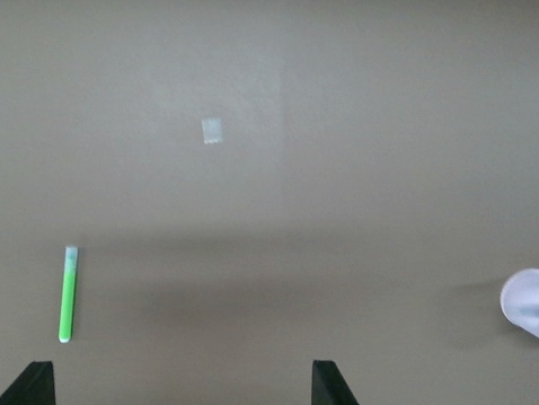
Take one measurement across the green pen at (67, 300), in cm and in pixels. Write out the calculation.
True size ~ 13.5 cm
Endpoints: (64, 342), (72, 245)
Size in the image = sqrt((72 - 64)**2 + (342 - 245)**2) = 97 px
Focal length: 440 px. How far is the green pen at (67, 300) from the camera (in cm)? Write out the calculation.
Depth = focal length * true size / size in the image = 440 * 13.5 / 97 = 61.2 cm
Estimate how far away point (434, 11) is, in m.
0.55
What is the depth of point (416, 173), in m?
0.57
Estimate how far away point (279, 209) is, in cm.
58.0
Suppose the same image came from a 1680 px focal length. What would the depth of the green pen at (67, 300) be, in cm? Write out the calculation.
Depth = focal length * true size / size in the image = 1680 * 13.5 / 97 = 233.8 cm
